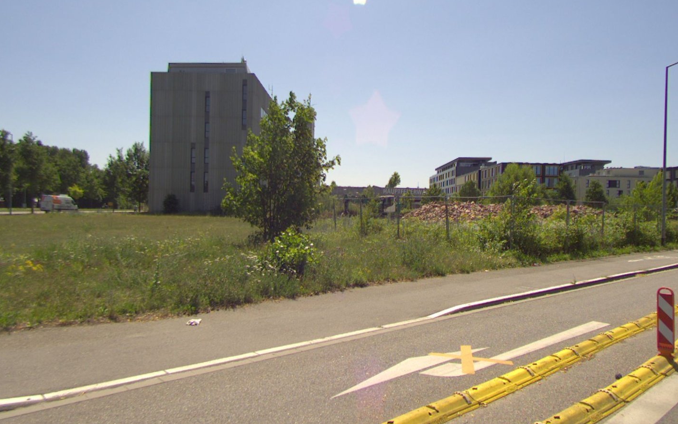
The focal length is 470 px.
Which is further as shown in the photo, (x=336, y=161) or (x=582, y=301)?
(x=336, y=161)

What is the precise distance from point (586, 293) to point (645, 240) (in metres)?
14.5

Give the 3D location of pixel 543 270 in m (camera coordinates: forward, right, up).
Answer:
(12.47, 5.36, -1.47)

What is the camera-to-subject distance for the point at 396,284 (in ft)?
31.6

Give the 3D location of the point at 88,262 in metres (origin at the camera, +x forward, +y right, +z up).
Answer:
(9.91, -5.25, -1.02)

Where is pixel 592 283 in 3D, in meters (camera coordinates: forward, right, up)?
(10.71, 5.69, -1.55)

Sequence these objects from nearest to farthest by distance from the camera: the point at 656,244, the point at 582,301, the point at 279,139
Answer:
the point at 582,301 → the point at 279,139 → the point at 656,244

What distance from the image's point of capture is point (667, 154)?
73.1 feet

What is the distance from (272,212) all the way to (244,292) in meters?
9.52

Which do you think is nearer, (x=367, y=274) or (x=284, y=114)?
(x=367, y=274)

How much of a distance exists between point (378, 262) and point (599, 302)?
4349 mm

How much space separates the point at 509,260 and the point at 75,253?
10.8 metres

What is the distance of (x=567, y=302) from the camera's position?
832 centimetres

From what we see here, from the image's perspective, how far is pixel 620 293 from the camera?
9.42m

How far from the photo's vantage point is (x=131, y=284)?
782 centimetres

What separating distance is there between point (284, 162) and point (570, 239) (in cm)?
1035

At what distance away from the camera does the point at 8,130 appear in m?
52.5

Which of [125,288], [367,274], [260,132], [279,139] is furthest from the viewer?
[260,132]

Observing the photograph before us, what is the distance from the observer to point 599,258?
1594 cm

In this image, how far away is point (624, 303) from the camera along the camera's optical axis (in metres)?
8.35

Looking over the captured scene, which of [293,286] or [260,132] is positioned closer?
[293,286]

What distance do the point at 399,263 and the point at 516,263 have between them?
4.00 meters

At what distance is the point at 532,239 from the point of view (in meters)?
15.2
